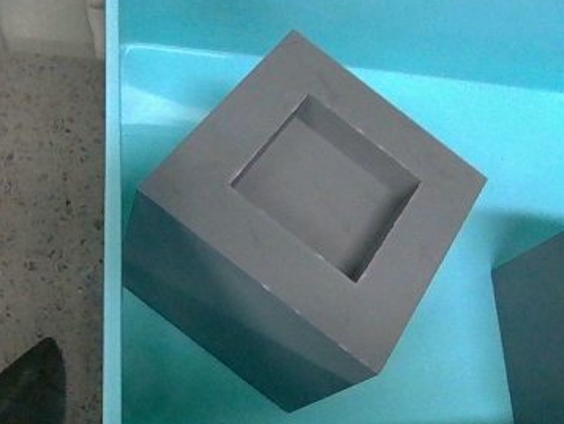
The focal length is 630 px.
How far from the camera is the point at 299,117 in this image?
0.736 ft

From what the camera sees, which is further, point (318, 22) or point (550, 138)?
point (550, 138)

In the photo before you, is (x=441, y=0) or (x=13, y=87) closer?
(x=13, y=87)

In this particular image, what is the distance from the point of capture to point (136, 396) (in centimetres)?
23.2

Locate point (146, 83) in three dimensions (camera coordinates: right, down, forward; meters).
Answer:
(-0.064, -0.060, 0.297)

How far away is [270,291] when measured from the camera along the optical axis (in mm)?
179

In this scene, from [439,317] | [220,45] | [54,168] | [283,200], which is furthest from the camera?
[220,45]

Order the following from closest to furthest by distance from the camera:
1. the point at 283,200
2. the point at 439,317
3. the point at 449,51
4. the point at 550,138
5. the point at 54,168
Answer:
the point at 283,200
the point at 54,168
the point at 439,317
the point at 449,51
the point at 550,138

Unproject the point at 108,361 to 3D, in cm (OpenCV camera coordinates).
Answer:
(-3.9, 3.4, 13.9)

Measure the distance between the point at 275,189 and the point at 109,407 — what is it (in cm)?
9.3

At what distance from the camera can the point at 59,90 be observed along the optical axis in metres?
0.287

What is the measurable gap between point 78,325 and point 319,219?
10.8cm

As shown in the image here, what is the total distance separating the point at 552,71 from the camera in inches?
14.60

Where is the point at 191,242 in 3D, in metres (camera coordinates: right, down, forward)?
(-0.027, 0.009, 0.185)

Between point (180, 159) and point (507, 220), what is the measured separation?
0.682ft

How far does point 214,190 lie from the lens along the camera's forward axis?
0.189 meters

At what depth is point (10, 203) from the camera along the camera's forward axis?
0.840 feet

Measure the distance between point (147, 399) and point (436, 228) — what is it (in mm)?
122

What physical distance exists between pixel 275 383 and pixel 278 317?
49mm

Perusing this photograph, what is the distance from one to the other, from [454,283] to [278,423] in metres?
0.114

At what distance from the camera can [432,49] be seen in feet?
1.104

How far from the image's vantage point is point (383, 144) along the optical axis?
21.9 cm

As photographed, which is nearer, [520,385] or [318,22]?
[520,385]
